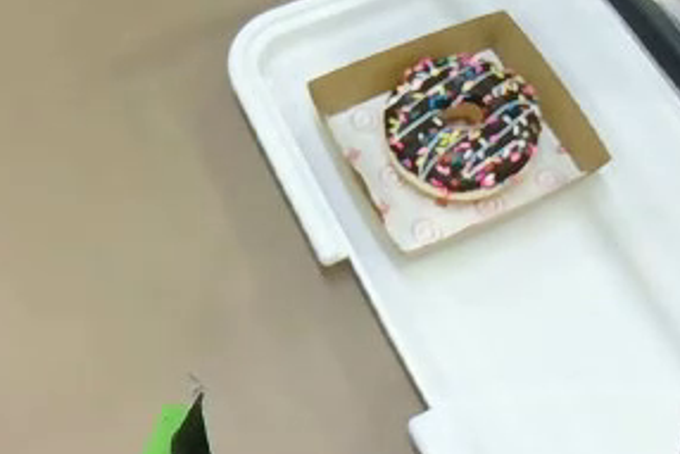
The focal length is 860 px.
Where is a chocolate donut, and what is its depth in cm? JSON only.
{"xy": [462, 120], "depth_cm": 50.3}
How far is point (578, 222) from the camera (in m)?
0.514
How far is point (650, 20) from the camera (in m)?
0.338
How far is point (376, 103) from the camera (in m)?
0.533
